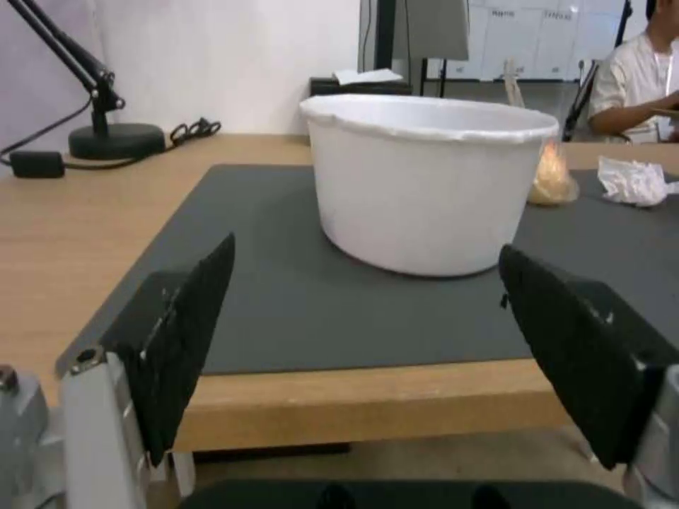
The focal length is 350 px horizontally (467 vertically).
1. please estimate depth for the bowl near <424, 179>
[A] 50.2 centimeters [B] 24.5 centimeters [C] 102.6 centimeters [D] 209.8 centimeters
B
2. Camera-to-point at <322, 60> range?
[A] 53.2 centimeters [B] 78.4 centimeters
B
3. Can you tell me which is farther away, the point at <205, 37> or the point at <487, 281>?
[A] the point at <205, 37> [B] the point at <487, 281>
A
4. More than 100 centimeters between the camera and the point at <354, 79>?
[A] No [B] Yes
A
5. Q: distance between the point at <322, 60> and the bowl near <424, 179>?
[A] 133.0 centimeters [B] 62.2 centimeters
B
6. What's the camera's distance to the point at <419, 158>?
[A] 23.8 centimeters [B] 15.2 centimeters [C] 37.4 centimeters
A
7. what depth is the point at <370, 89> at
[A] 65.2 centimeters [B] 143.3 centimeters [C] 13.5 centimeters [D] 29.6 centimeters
A
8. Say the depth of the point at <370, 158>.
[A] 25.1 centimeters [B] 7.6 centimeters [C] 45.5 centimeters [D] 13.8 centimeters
A
